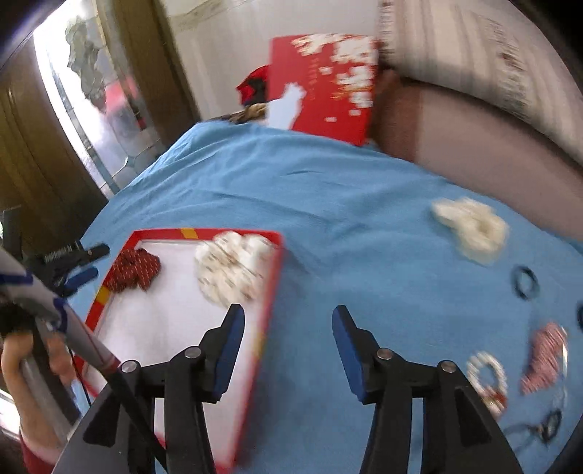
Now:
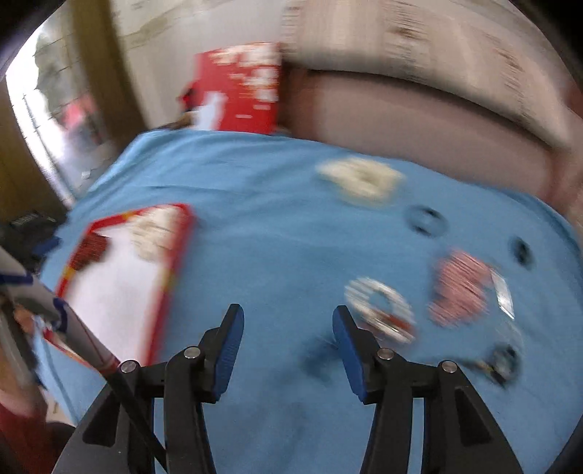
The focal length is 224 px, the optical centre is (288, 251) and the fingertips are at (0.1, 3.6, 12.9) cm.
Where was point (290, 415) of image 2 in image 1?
out of view
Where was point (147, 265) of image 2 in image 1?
[218, 310]
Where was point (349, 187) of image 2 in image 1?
[464, 235]
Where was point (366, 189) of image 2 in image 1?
[478, 240]
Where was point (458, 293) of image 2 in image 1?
[543, 366]
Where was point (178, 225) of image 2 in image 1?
[267, 264]
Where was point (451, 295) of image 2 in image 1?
[539, 368]
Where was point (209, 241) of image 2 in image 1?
[306, 292]
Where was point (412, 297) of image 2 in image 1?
[511, 370]
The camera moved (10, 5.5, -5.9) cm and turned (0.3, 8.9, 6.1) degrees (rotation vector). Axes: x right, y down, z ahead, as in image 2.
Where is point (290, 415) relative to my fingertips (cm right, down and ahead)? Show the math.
Match in image 1: out of view, so can't triangulate
Depth by eye ≈ 16.7 cm
Right of the camera ≈ 0.2 cm
Down from the camera ≈ 15.1 cm
From the fingertips = (right, down, depth) − fingertips = (0.2, 15.1, 16.7) − (0.1, 3.6, 12.9) = (0.1, 11.5, 3.8) cm
Would the fingertips close on that exact spot? no
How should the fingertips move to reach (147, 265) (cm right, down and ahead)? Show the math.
Match in image 1: (218, 310)
Lens distortion: large, but it has little effect on this depth
Without the rotation = (218, 310) rotated by (-0.3, -8.9, -6.1) degrees = (185, 324)
Disparity in y = 324 − 265 = 59 px
Pixels from centre = 324 − 251 = 73 px
Depth = (focal length × move down − pixels from centre × move ahead) ÷ disparity = (224 × 5.5 − 73 × (-5.9)) ÷ 59 = (1232 − (-430.7)) ÷ 59 = 1662.7 ÷ 59 = 28.2 cm
Right of the camera ≈ -20.8 cm
Down from the camera ≈ 2.1 cm
From the fingertips = (right, down, depth) − fingertips = (-20.8, 2.1, 28.2) − (0.1, 3.6, 12.9) = (-20.9, -1.5, 15.3) cm
Would the fingertips close on that exact spot? no
